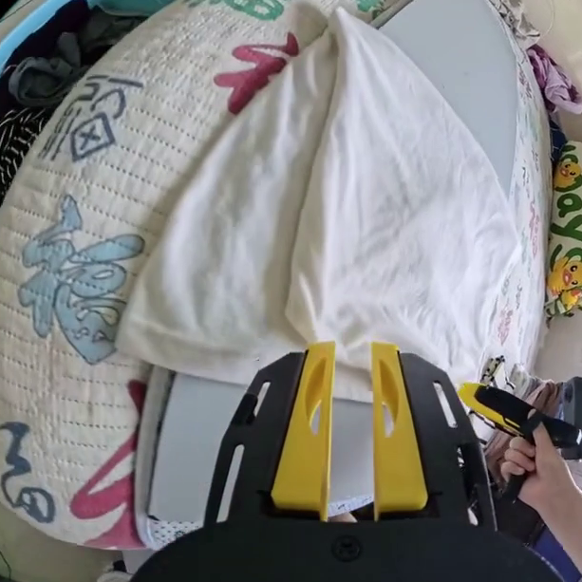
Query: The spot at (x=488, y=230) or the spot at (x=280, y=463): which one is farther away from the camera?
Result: The spot at (x=488, y=230).
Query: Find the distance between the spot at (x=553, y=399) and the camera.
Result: 46.3 cm.
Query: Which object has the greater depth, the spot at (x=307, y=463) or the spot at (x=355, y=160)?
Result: The spot at (x=355, y=160).
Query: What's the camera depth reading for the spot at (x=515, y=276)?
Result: 45.6 cm.
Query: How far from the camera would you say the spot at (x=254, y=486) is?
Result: 5.8 cm.
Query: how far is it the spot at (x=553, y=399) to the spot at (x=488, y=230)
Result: 64.7 cm.
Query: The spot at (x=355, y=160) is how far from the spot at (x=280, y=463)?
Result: 17.9 cm.
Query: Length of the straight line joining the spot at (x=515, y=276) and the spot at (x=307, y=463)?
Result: 63.2 cm.
